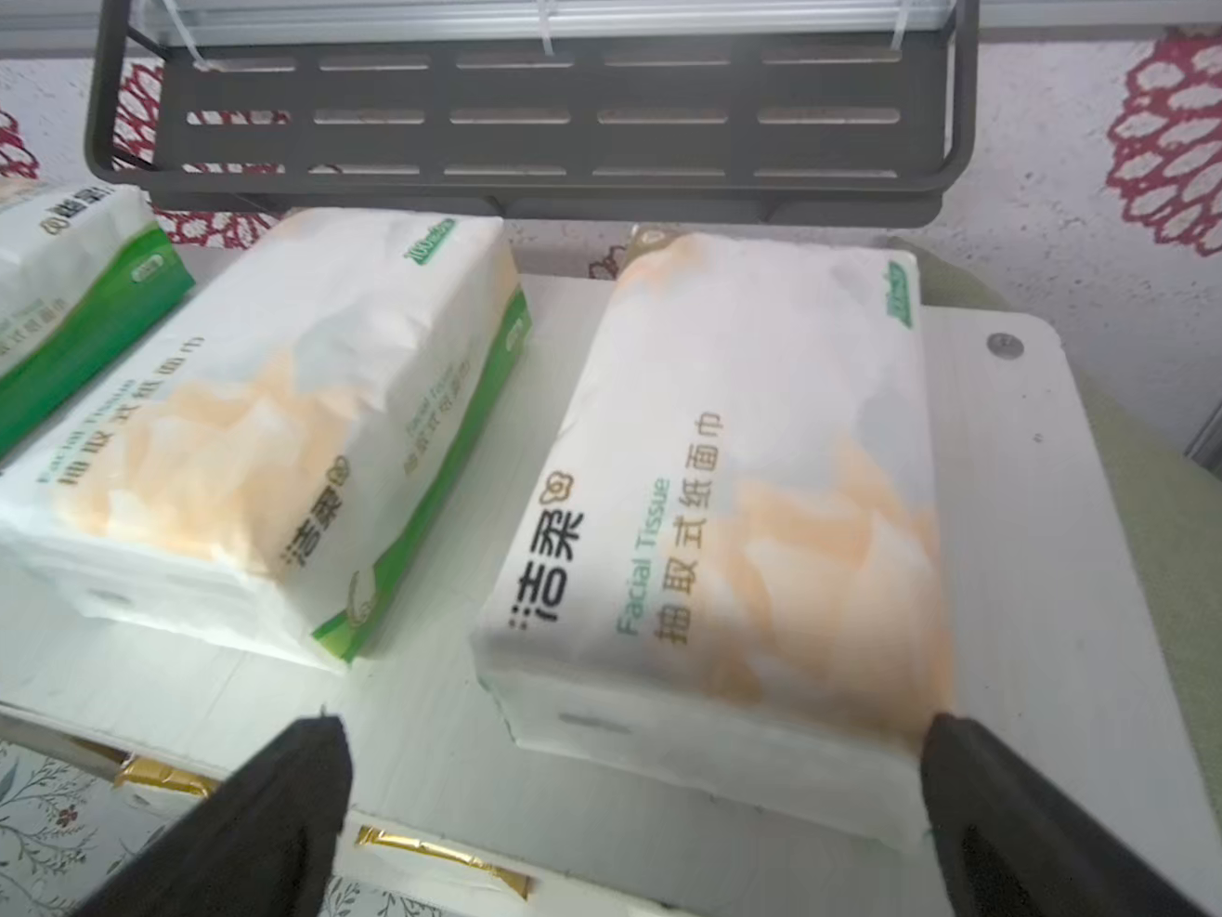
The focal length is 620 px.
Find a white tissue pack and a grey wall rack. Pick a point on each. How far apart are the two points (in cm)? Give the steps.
White tissue pack: pixel (712, 633), depth ≈ 11.9 cm
Grey wall rack: pixel (786, 125), depth ≈ 33.9 cm
Gap in the image plane ≈ 19.4 cm
Depth gap = 33.9 - 11.9 = 22.0 cm
Distance = sqrt(gap in the image plane^2 + depth gap^2) = sqrt(19.4^2 + 22.0^2) = 29.3 cm
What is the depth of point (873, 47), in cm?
33.6
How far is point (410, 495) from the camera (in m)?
0.18
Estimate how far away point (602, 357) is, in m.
0.17
